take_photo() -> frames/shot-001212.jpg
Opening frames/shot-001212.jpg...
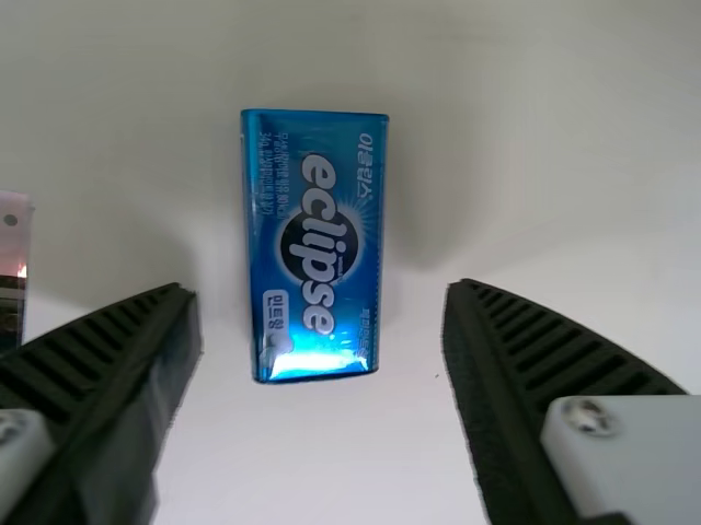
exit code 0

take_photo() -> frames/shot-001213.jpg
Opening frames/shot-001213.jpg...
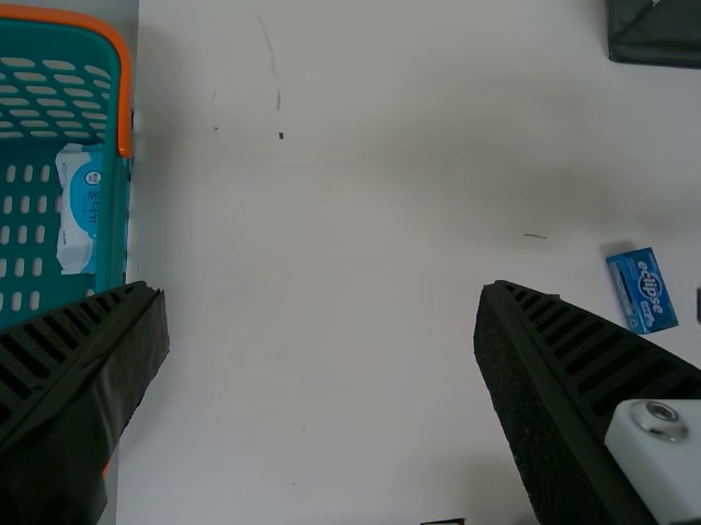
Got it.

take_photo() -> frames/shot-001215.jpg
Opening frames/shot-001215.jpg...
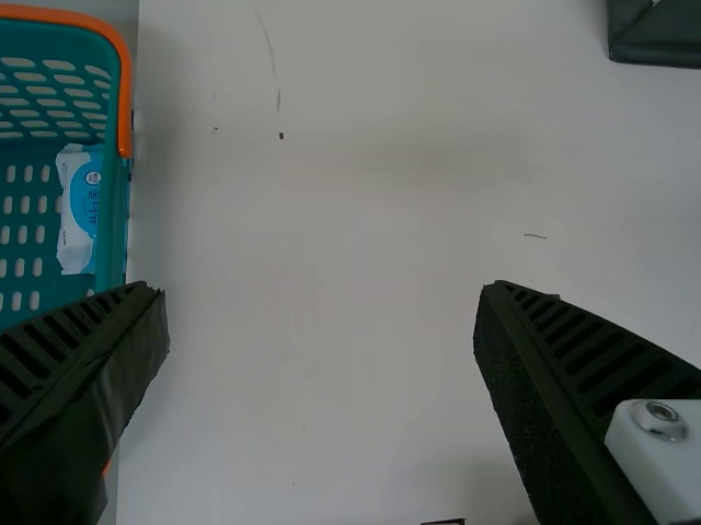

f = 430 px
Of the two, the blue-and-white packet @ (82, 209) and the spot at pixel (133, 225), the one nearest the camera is the spot at pixel (133, 225).
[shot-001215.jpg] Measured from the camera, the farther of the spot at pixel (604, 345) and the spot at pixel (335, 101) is the spot at pixel (335, 101).
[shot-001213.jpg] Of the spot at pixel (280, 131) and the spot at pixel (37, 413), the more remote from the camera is the spot at pixel (280, 131).
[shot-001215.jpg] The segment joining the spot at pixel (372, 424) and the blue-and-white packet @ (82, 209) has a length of 37 cm.
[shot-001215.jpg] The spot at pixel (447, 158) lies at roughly 41 cm from the camera.
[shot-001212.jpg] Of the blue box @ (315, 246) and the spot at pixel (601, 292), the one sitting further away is the spot at pixel (601, 292).
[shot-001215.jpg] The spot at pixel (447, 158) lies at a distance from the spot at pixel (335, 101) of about 12 cm.
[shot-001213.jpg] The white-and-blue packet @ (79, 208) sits 44 cm from the camera.
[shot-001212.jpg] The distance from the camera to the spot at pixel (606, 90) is 13 cm.
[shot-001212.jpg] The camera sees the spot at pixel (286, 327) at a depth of 12 cm.
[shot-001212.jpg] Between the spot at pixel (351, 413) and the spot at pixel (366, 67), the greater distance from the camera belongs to the spot at pixel (351, 413).
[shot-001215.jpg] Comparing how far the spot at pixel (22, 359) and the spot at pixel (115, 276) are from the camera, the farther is the spot at pixel (115, 276).
